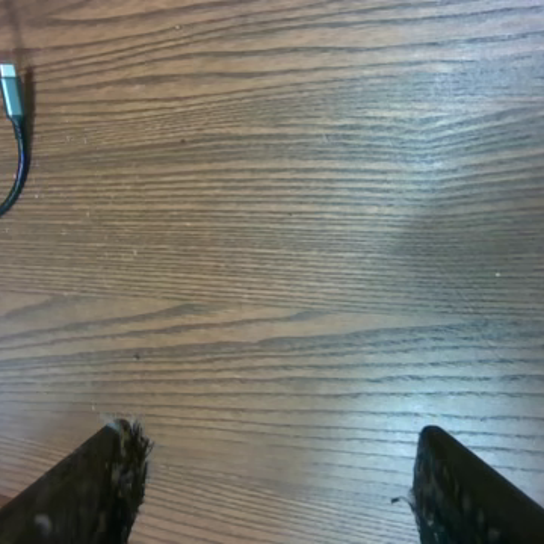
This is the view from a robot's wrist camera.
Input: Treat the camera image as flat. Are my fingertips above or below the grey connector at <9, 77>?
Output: below
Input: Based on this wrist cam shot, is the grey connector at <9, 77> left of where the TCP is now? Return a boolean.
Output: true
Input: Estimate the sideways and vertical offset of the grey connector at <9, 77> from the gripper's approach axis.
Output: left 16.1 cm and up 5.6 cm
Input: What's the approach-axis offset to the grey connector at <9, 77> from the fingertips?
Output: 22.8 cm
